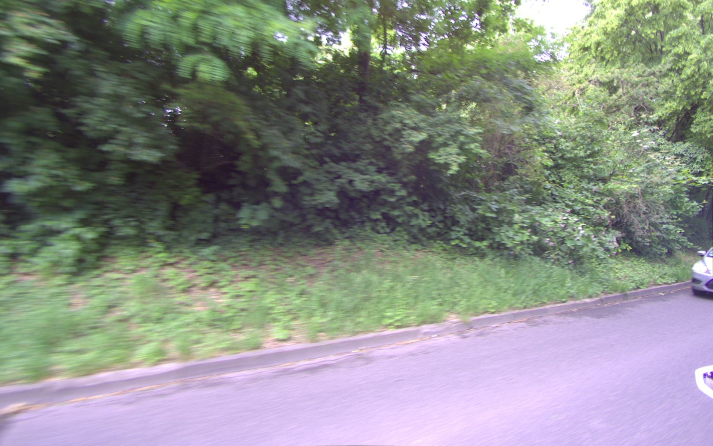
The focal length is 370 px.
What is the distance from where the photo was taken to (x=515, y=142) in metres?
11.3

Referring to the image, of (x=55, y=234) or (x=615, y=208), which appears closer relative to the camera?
(x=55, y=234)

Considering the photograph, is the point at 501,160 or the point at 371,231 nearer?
the point at 371,231

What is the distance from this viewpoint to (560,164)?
451 inches

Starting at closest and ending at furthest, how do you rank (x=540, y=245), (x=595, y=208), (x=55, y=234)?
1. (x=55, y=234)
2. (x=540, y=245)
3. (x=595, y=208)

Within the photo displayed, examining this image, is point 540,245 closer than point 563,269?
No

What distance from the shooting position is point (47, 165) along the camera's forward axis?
4.44 metres

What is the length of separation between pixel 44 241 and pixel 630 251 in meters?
15.3

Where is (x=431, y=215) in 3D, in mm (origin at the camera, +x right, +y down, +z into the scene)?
(1834, -248, 9254)

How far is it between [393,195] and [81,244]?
5.12 metres

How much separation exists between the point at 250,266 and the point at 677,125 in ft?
69.6

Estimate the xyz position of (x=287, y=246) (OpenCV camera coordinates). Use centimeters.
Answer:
(-126, 35, 645)

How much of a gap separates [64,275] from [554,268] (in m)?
8.78

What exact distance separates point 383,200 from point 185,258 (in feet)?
14.2

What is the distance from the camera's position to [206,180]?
7.36 m

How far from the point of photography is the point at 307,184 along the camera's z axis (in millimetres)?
6986

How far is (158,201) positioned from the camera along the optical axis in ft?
18.5

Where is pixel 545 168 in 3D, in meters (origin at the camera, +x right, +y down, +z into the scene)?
(5.89, -1.73, 11.57)

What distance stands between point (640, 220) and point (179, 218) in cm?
1326

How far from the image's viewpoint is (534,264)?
26.2ft

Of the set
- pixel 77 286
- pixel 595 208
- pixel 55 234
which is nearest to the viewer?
pixel 77 286

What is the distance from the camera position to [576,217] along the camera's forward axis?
413 inches

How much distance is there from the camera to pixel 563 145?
11251 mm
